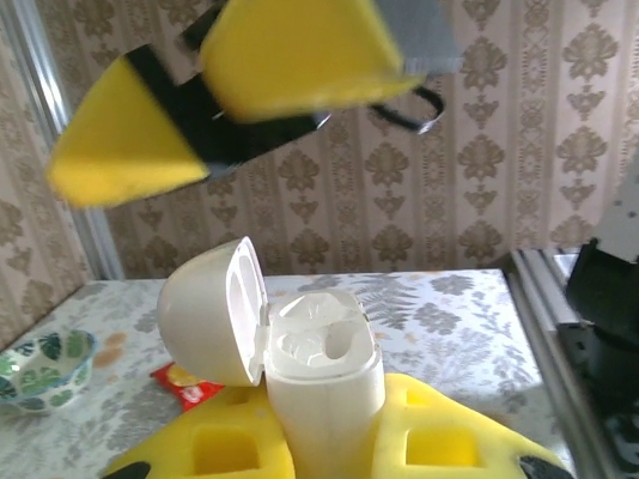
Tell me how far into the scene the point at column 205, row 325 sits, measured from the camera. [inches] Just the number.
2.9
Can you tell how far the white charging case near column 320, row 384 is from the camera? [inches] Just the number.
2.8
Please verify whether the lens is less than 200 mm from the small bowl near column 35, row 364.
Nope
